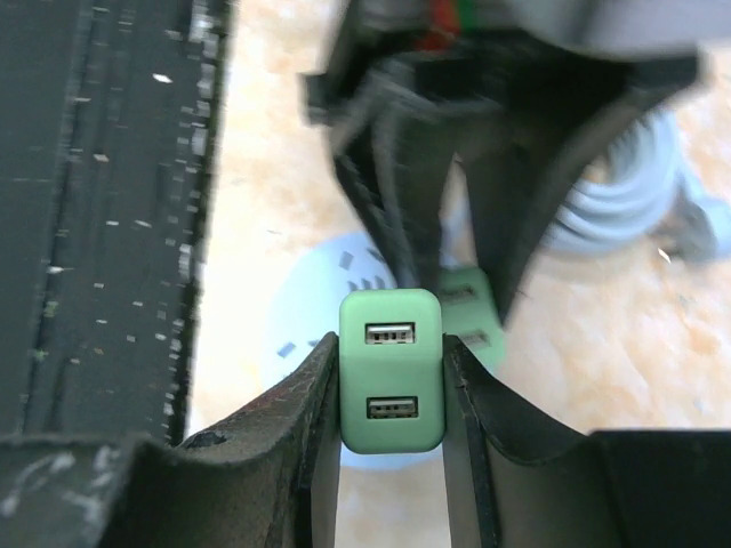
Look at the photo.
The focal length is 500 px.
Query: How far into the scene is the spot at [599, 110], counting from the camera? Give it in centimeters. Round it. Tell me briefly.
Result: The spot at [599, 110] is at a depth of 11 cm.
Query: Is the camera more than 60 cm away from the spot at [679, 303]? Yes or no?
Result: no
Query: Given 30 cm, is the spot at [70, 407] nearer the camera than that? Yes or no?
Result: yes
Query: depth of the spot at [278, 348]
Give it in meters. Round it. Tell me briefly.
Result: From the lens, the spot at [278, 348] is about 0.22 m away.
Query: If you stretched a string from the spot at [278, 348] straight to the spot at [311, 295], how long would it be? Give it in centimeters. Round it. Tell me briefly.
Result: distance from the spot at [278, 348] to the spot at [311, 295] is roughly 3 cm
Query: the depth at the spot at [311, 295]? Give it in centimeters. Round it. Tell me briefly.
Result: The spot at [311, 295] has a depth from the camera of 23 cm.
